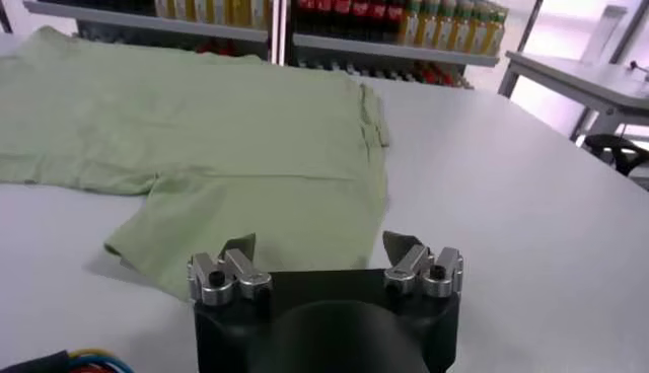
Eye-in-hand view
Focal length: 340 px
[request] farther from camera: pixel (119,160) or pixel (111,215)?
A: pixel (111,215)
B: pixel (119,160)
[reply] B: pixel (119,160)
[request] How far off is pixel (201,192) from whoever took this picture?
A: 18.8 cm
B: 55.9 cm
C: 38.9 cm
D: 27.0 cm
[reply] D: 27.0 cm
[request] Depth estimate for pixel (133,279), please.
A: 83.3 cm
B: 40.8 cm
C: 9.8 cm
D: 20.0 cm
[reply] D: 20.0 cm
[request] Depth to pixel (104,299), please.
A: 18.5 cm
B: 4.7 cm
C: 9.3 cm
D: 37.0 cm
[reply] A: 18.5 cm
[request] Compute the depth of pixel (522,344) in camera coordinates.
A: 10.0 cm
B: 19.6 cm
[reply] B: 19.6 cm
